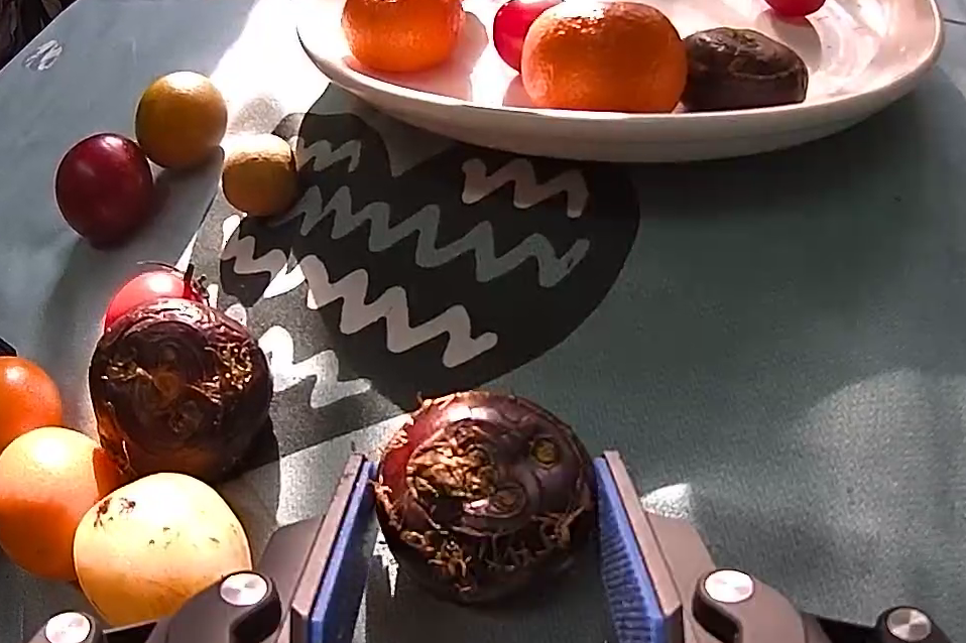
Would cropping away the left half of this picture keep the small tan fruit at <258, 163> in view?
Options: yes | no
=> no
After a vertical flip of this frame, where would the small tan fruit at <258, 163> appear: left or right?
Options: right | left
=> left
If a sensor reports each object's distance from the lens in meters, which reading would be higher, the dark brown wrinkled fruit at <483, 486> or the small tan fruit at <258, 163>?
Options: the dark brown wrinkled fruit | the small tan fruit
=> the small tan fruit
